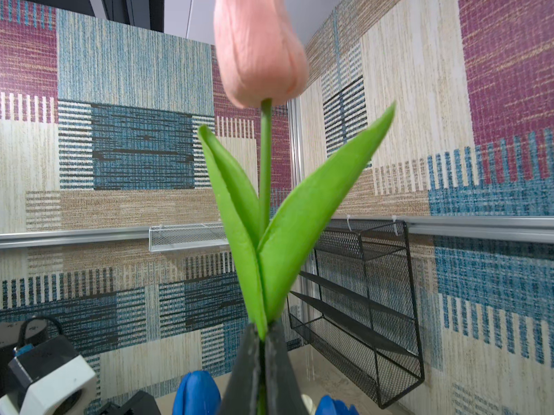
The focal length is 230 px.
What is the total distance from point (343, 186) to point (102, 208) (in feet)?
2.274

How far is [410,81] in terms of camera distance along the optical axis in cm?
48.5

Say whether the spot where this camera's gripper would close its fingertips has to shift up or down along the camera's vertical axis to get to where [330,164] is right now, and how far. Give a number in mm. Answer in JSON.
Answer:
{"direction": "up", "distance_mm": 64}

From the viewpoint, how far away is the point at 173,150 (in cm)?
66.9

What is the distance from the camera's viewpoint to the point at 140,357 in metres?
0.618

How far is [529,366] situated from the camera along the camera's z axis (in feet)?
1.240

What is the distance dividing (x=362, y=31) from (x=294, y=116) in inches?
12.44

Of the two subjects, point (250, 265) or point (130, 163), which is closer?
point (250, 265)

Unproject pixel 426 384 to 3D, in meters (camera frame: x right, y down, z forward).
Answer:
(0.306, 0.342, 0.510)

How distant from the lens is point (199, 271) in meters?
0.697

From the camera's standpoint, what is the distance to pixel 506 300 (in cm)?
39.7

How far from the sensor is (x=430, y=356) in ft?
1.644

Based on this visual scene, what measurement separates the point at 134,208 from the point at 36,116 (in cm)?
29.8

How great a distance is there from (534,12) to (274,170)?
2.027 feet

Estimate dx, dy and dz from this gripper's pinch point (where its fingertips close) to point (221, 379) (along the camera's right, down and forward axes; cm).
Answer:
(-14.5, 38.7, 53.5)

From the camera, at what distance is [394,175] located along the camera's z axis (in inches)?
21.21

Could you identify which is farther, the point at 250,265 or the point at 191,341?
the point at 191,341

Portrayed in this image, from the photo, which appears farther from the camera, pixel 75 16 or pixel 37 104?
pixel 75 16

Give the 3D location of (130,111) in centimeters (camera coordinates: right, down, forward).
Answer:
(-40.7, -24.9, 61.7)

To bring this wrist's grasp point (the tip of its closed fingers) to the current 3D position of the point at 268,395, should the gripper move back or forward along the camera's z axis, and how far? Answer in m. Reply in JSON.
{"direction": "back", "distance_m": 0.032}

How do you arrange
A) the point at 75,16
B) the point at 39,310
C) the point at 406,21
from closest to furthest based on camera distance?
1. the point at 406,21
2. the point at 39,310
3. the point at 75,16

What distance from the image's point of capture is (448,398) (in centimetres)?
47.3

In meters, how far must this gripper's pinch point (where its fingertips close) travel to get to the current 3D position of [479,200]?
0.470

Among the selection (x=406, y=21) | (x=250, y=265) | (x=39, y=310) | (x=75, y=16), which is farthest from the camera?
(x=75, y=16)

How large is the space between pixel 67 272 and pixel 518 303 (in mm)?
904

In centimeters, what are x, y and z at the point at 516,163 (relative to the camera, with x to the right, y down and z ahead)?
(35.0, -6.1, 36.8)

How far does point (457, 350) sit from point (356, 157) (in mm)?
548
